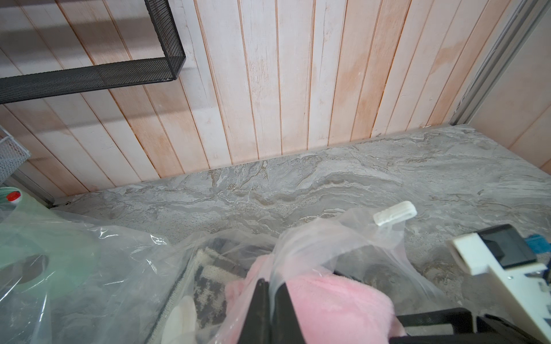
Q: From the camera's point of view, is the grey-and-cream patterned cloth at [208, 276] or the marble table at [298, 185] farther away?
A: the marble table
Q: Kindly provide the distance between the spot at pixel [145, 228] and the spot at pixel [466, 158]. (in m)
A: around 0.748 m
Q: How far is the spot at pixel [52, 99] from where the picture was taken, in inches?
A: around 14.5 in
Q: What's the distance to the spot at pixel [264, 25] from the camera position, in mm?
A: around 361 mm
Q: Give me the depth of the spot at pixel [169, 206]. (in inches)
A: around 17.0 in
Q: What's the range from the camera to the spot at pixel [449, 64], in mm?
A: around 478 mm
